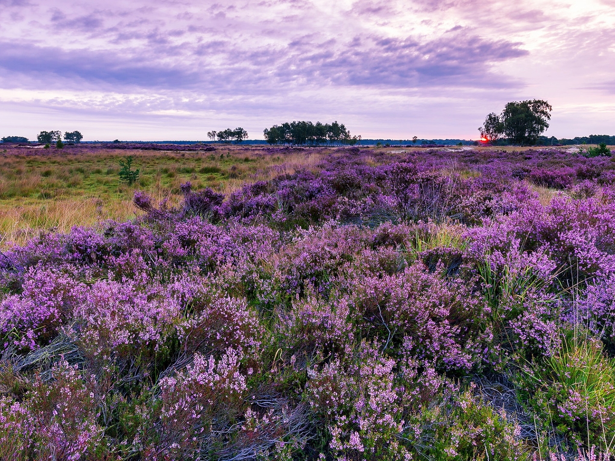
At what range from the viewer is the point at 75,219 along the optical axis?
769cm

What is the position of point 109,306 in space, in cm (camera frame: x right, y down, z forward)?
(-162, 62, 281)

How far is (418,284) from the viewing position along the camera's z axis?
10.8ft

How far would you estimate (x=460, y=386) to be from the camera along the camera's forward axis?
2691 millimetres

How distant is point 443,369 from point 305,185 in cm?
670

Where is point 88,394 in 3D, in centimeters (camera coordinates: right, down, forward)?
(-124, 93, 194)

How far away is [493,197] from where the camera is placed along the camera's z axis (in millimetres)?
6863

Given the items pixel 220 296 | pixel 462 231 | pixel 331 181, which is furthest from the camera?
pixel 331 181

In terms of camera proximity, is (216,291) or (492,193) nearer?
(216,291)

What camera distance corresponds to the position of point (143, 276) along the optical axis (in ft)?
12.0

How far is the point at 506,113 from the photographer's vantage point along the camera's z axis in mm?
78802

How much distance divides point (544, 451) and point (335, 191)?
699 cm

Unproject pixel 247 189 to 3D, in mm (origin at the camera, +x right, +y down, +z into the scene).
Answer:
(-1721, -1145, 9881)

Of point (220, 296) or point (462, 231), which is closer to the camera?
point (220, 296)

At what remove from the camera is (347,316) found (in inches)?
122

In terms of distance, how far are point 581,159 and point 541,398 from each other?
2192 centimetres

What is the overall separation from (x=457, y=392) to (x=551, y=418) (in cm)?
54

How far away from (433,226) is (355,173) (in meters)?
5.67

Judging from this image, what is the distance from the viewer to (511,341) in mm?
3039

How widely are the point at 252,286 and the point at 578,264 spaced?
3.35 metres

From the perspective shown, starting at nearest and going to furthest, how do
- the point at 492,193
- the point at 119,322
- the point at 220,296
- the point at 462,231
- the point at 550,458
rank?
the point at 550,458 < the point at 119,322 < the point at 220,296 < the point at 462,231 < the point at 492,193

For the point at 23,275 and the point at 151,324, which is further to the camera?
the point at 23,275

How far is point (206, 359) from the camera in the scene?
2523 mm
